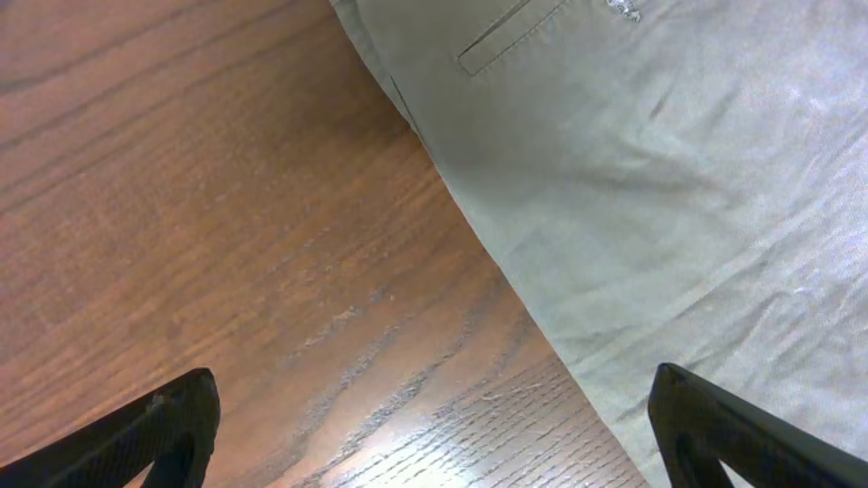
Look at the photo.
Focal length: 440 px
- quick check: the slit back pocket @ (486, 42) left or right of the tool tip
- right
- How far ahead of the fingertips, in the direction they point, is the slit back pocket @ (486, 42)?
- around 13.7 cm
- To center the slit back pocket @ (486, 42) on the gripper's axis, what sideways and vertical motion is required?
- 2.3 cm right, 7.1 cm up
